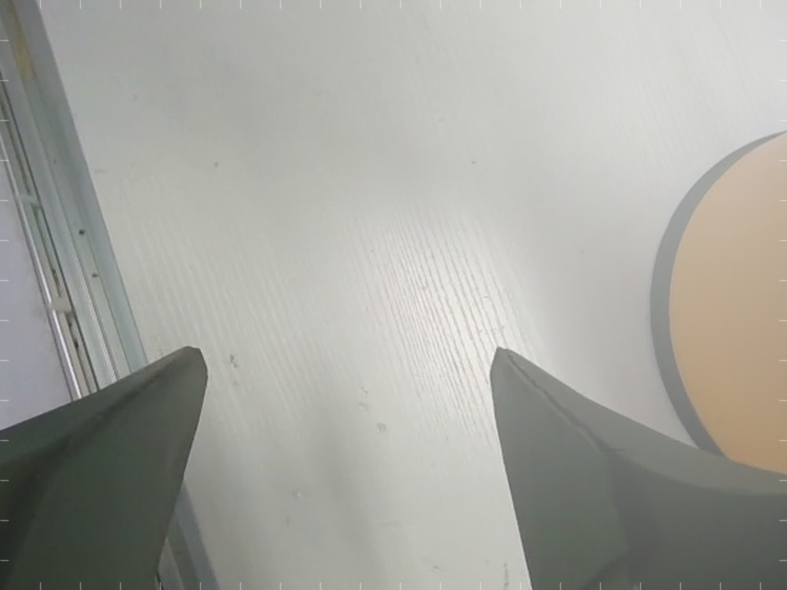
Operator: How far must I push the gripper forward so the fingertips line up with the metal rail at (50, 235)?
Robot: 13.3 centimeters
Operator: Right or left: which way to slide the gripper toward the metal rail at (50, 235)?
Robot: left
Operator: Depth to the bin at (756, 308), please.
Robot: 23.4 centimeters
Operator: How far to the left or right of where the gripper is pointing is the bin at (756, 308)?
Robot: right by 16.9 centimeters
